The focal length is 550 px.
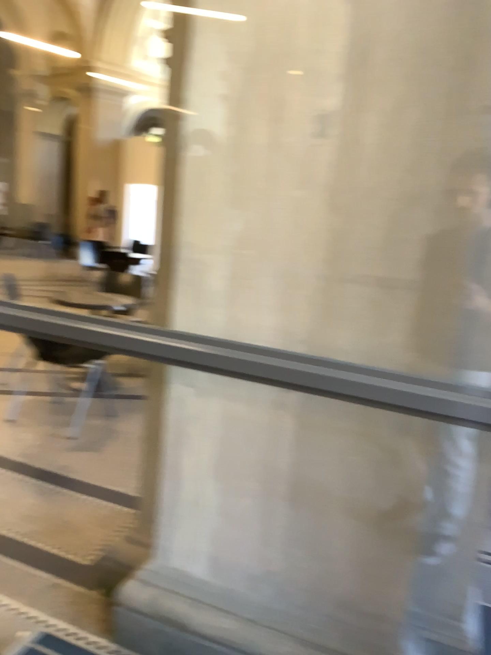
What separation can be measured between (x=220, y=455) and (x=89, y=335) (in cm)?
62

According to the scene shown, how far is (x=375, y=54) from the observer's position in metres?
1.40

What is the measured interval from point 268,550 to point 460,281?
1.00 m

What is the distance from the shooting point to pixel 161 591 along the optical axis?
1843 mm

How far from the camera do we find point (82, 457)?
3180 millimetres

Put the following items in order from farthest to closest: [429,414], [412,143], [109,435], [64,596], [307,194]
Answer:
[109,435], [64,596], [307,194], [412,143], [429,414]

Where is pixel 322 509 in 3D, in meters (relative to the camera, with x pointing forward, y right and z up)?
(1.65, 0.23, -0.55)

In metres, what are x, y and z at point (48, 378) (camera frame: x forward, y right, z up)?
(4.18, -1.50, -0.40)

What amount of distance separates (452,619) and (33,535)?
1.75 m

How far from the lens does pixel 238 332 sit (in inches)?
65.2

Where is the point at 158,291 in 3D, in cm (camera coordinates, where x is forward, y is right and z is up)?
(202, -32, 12)

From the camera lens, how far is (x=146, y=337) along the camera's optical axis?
1312mm

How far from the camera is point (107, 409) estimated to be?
3.90m

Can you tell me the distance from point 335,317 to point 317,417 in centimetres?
30

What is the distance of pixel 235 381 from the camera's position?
168 cm

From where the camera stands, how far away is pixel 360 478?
1.59 meters

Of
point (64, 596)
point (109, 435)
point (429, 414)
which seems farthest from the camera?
point (109, 435)

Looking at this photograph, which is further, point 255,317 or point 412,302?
point 255,317

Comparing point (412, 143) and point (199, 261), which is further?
point (199, 261)

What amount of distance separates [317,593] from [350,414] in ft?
1.93

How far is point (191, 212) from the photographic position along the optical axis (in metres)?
1.66

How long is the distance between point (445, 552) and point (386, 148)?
1222 mm
